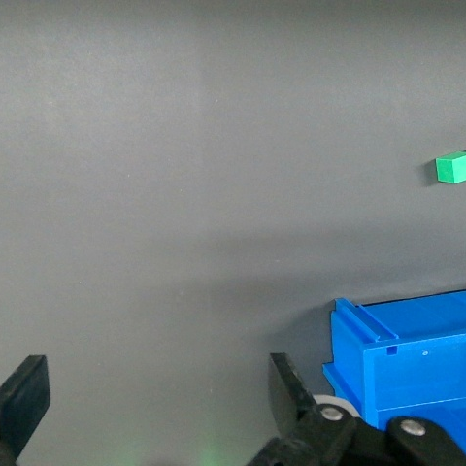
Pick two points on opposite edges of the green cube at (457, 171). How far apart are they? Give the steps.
Physical span ~ 4.2 cm
Edge pixels: (455, 153), (459, 182)
Apparent span = sqrt((459 - 455)**2 + (182 - 153)**2) = 29 px
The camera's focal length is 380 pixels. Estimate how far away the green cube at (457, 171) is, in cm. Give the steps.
Distance from the camera = focal length * physical span / apparent span = 380 * 4.2 / 29 = 55.0 cm
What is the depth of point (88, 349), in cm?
61.6
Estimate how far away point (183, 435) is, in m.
0.658
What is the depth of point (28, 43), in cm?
50.7
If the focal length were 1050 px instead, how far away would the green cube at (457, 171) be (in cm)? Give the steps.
Distance from the camera = focal length * physical span / apparent span = 1050 * 4.2 / 29 = 152.1 cm
